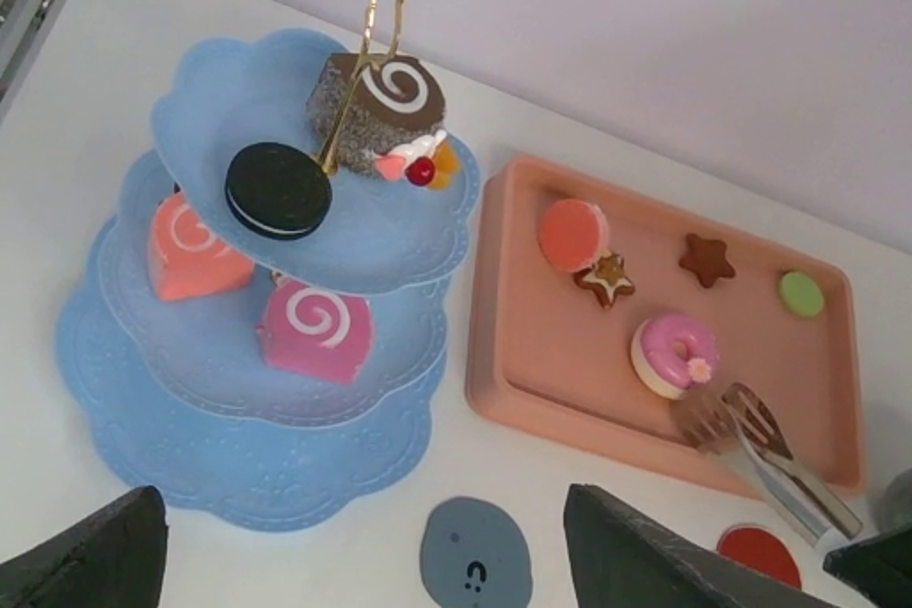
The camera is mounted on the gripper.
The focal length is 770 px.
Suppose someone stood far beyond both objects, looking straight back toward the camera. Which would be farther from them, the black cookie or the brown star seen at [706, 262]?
the black cookie
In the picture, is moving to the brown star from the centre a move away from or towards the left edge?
away from
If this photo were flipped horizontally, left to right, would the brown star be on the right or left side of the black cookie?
left
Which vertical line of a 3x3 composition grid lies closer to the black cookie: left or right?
left
